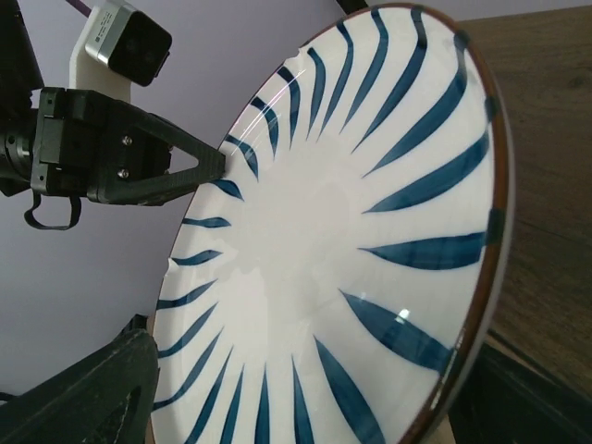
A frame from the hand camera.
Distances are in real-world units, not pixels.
* **Euclidean distance pixel (538, 108) to pixel (279, 294):** 31.8 centimetres.
* **pixel (538, 108) distance from viewpoint:** 32.2 centimetres.
* **pixel (81, 51) z distance from camera:** 23.1 centimetres.
* **pixel (186, 57) depth value:** 59.6 centimetres.
* **pixel (279, 294) depth from viewpoint:** 14.1 centimetres.
* **pixel (167, 380) distance from lens:** 17.4 centimetres.
* **pixel (186, 57)–pixel (81, 51) distance:** 40.2 centimetres.
* **range to pixel (58, 44):** 53.4 centimetres.
